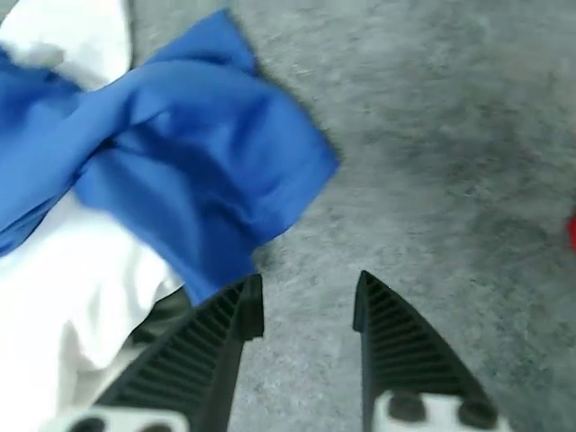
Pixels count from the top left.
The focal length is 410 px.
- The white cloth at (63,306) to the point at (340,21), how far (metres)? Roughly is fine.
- It's about 0.20 metres.
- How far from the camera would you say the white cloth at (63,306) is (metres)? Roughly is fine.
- Around 0.18 metres.
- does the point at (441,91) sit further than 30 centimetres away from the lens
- no
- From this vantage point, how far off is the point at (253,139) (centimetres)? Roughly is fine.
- The camera is 22 centimetres from the point at (253,139).
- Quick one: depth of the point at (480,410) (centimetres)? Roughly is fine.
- Somewhere near 7 centimetres.
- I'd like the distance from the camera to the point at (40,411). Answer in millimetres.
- About 185 millimetres from the camera.
